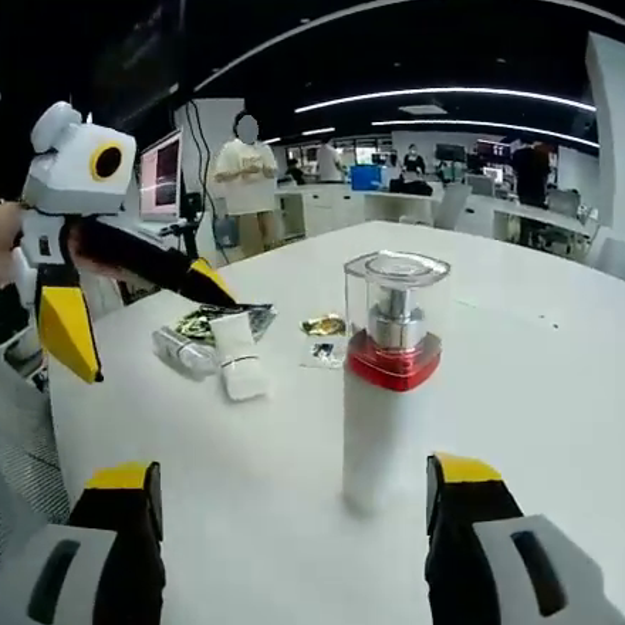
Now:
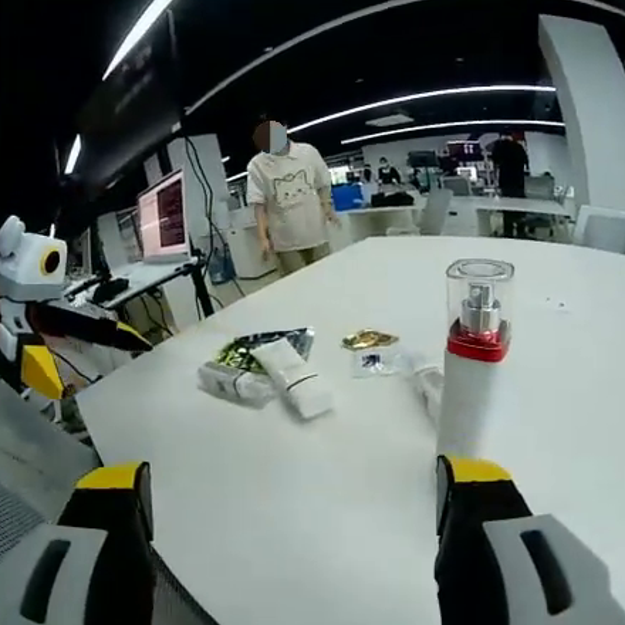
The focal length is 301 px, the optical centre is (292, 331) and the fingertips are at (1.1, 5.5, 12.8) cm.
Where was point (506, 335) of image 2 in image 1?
[432, 354]
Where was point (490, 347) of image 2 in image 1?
[397, 371]
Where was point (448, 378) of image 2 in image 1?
[347, 394]
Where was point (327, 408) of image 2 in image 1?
[258, 393]
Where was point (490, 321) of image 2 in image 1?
[406, 336]
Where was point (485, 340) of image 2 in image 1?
[393, 359]
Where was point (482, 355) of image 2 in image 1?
[383, 379]
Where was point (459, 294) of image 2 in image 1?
[367, 294]
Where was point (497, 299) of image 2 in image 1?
[420, 308]
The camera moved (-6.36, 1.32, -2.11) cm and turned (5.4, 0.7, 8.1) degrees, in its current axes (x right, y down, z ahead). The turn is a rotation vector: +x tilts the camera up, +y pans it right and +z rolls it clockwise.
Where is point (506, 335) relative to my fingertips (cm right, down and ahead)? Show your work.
In image 1: (432, 354)
Lens distortion: too large to triangulate
Depth ≈ 13.9 cm
Right of the camera ≈ 12.1 cm
Down from the camera ≈ 0.2 cm
Offset = (right, down, depth) - fingertips = (12.1, 0.2, 13.9) - (1.1, 5.5, 12.8) = (11.0, -5.3, 1.1) cm
Would closing now pinch that exact spot? no
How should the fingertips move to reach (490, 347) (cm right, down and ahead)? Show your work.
In image 1: (397, 371)
Lens distortion: too large to triangulate
Depth ≈ 13.8 cm
Right of the camera ≈ 10.8 cm
Down from the camera ≈ 0.9 cm
Offset = (right, down, depth) - fingertips = (10.8, 0.9, 13.8) - (1.1, 5.5, 12.8) = (9.7, -4.6, 1.0) cm
Would closing now pinch that exact spot? no
